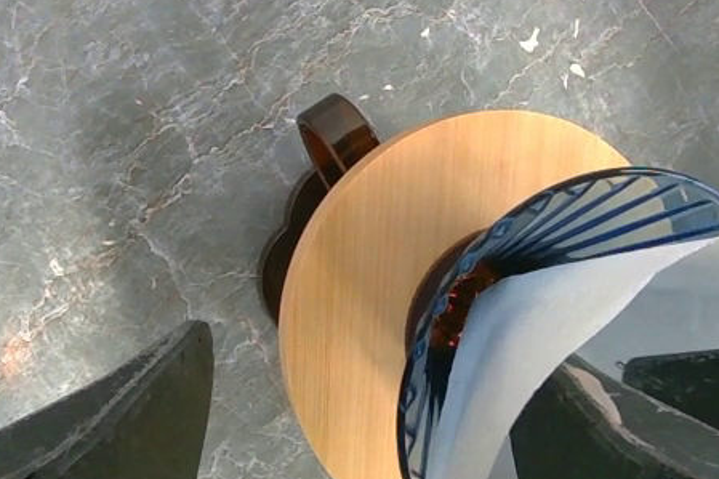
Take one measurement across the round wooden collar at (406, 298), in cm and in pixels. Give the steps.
Actual span ≈ 10.4 cm
Opposite edges: (317, 455), (515, 110)
Span in the image = √((515 - 317)² + (455 - 110)²) = 398 px
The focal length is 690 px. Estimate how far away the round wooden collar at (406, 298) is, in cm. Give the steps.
Depth = focal length · actual span / span in the image = 690 · 10.4 / 398 = 18.0 cm
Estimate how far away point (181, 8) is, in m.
0.244
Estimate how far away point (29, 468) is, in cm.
7.3
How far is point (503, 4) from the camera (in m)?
0.279
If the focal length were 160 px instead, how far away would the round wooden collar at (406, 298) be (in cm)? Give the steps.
Depth = focal length · actual span / span in the image = 160 · 10.4 / 398 = 4.2 cm
